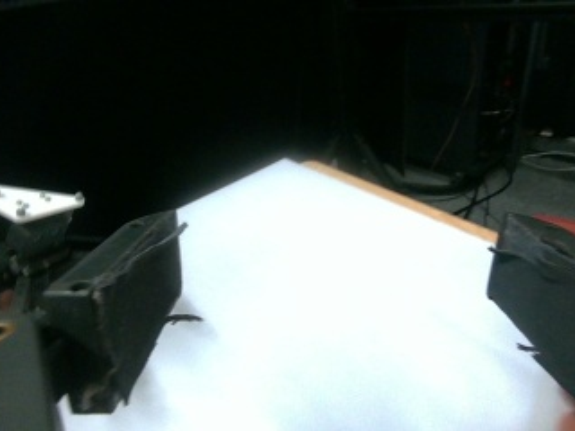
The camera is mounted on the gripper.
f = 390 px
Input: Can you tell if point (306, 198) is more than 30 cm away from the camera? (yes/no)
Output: Yes
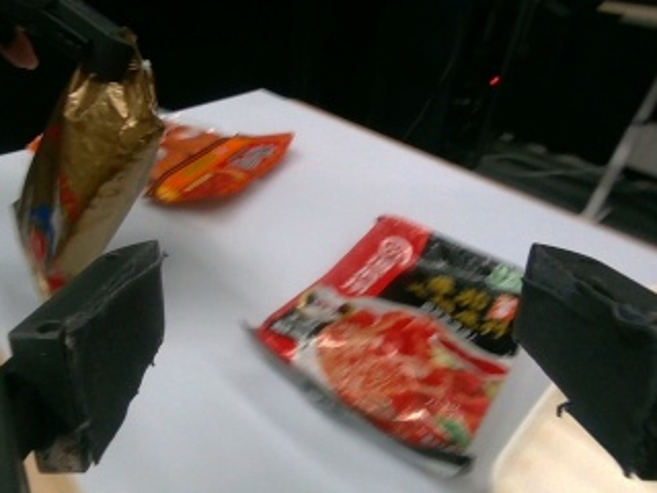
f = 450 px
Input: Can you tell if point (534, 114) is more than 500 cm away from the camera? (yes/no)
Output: No
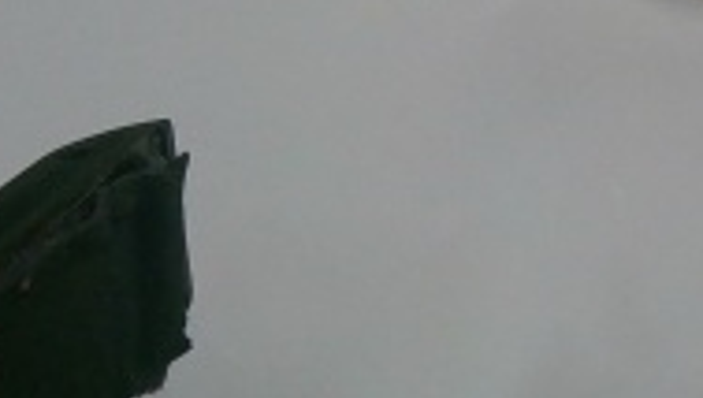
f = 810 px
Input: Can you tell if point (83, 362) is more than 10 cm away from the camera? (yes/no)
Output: No
